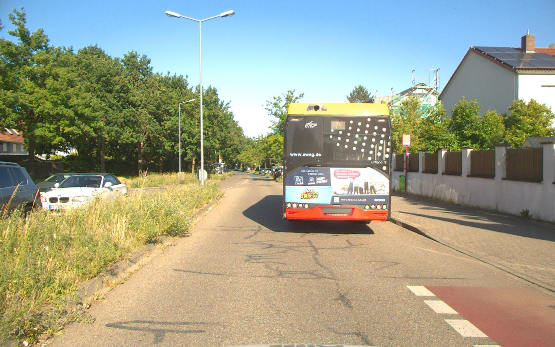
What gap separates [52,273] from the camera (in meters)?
5.08

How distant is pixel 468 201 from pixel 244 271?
1279 cm

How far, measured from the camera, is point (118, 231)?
825cm

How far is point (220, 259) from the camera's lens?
26.3 feet

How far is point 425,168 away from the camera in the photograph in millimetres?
22521

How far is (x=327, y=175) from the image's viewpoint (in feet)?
34.7

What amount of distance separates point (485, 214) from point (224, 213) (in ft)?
27.6

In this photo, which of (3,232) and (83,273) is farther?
(3,232)

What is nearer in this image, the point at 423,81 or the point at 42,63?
the point at 42,63

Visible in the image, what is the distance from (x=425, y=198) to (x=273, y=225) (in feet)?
35.6

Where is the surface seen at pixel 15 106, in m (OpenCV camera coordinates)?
(-16.94, -3.90, 29.70)

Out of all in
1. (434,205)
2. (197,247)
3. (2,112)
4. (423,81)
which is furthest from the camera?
(423,81)

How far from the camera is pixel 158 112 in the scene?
60.2m

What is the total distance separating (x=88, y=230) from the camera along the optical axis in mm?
7581

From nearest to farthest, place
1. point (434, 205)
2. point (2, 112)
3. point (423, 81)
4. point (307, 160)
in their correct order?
point (307, 160) → point (434, 205) → point (2, 112) → point (423, 81)

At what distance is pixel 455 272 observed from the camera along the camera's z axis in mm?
7228

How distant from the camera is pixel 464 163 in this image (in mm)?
17719

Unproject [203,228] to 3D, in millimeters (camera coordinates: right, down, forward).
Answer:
(-2017, 1424, 12017)

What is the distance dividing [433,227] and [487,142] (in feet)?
19.8

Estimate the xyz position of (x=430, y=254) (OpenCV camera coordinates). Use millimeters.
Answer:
(2786, 1496, 8771)

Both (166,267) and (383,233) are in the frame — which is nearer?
(166,267)

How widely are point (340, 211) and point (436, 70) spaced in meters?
48.0

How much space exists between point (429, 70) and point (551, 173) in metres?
44.3
